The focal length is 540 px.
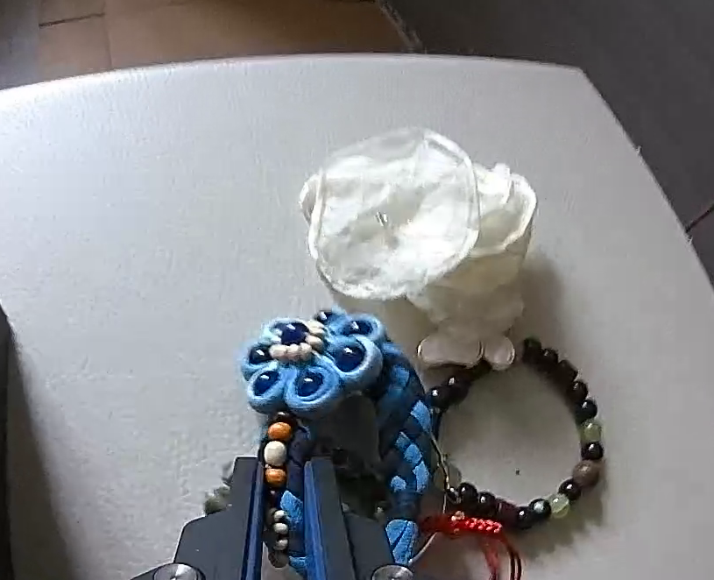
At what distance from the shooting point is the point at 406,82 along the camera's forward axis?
221mm

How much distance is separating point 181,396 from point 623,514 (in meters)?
0.15

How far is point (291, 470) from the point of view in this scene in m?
0.12

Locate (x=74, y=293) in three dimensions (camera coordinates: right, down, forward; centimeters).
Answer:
(-8.0, 0.0, 14.0)

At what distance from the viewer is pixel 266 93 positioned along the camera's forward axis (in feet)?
0.64

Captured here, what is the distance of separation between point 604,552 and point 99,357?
6.67 inches

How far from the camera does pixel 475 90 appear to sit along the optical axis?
0.23 meters

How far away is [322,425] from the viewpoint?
120mm

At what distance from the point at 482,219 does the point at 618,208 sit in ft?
0.37

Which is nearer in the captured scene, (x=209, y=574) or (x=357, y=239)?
(x=209, y=574)

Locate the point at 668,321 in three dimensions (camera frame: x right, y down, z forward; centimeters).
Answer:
(13.4, 1.1, 20.4)

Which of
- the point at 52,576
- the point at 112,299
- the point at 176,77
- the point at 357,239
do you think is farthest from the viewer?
the point at 176,77

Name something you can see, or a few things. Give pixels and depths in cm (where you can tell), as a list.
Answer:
- braided blue bracelet (403, 427)
- red cord bracelet (459, 526)
- white tabletop (136, 181): 16.2 cm

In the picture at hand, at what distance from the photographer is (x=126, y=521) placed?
0.12 meters

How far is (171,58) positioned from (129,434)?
0.84m

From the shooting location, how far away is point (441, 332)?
0.16 meters

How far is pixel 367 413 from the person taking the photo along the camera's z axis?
12.4cm
